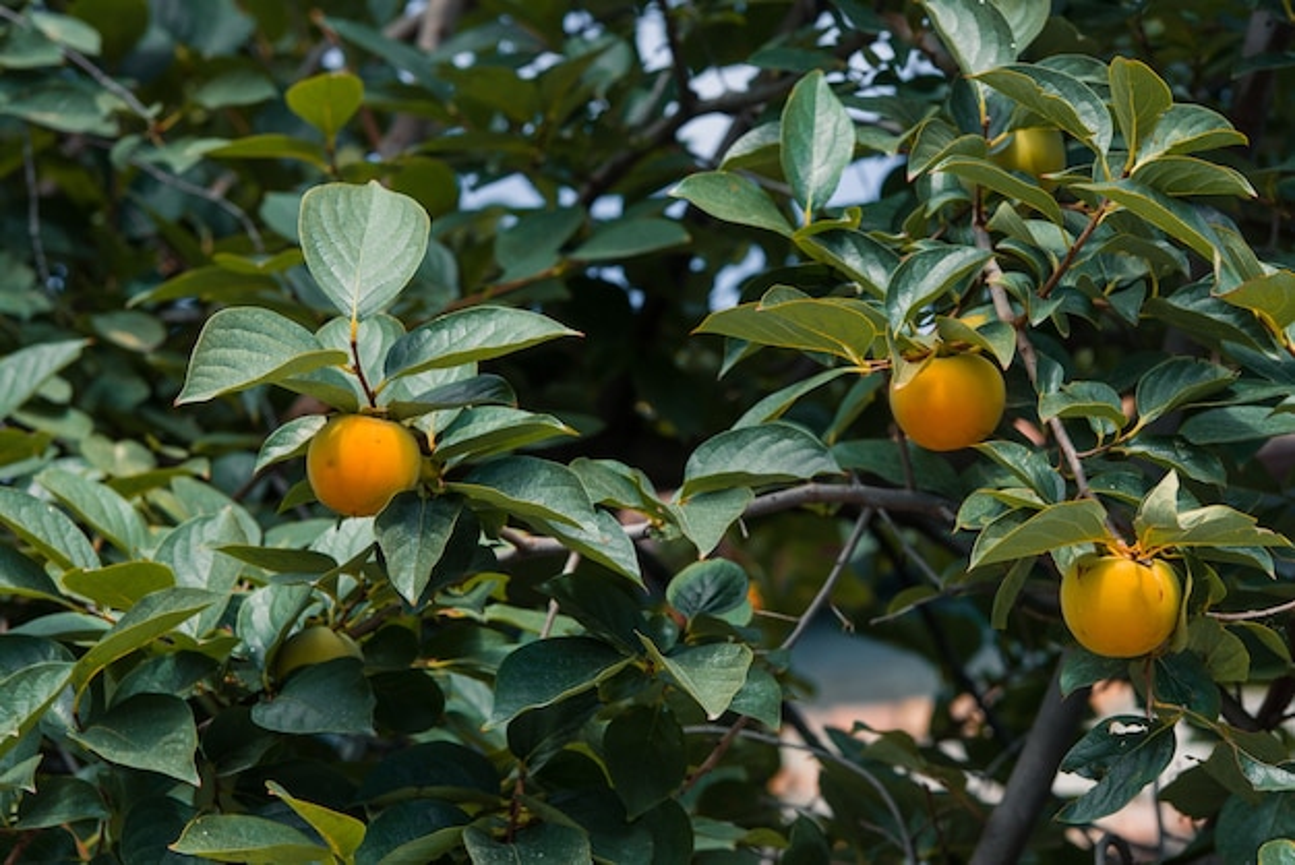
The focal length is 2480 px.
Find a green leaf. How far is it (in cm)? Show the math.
Pixel: (470, 338)
Edge pixels: (387, 356), (578, 332)
Size in pixels = √((578 − 387)² + (356 − 332)²) = 193 px
Physical size ≈ 10.5 cm
Distance = focal length × physical size ÷ size in pixels = 2480 × 10.5 ÷ 193 = 134.9 cm
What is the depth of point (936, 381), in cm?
141.7
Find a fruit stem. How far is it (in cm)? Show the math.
Pixel: (360, 367)
Edge pixels: (352, 319), (371, 406)
Size in pixels = √((371 − 352)² + (406 − 319)²) = 89 px
Physical size ≈ 4.9 cm
Distance = focal length × physical size ÷ size in pixels = 2480 × 4.9 ÷ 89 = 136.5 cm
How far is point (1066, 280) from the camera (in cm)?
150.6
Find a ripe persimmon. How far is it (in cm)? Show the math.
Pixel: (950, 402)
Edge pixels: (894, 416), (1004, 388)
Size in pixels = √((1004 − 894)² + (416 − 388)²) = 114 px
Physical size ≈ 6.5 cm
Distance = focal length × physical size ÷ size in pixels = 2480 × 6.5 ÷ 114 = 141.4 cm
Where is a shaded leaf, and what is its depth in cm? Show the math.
Pixel: (251, 352)
Edge pixels: (189, 365), (344, 352)
Size in pixels = √((344 − 189)² + (365 − 352)²) = 156 px
Physical size ≈ 8.2 cm
Distance = focal length × physical size ÷ size in pixels = 2480 × 8.2 ÷ 156 = 130.4 cm
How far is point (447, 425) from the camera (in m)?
1.416
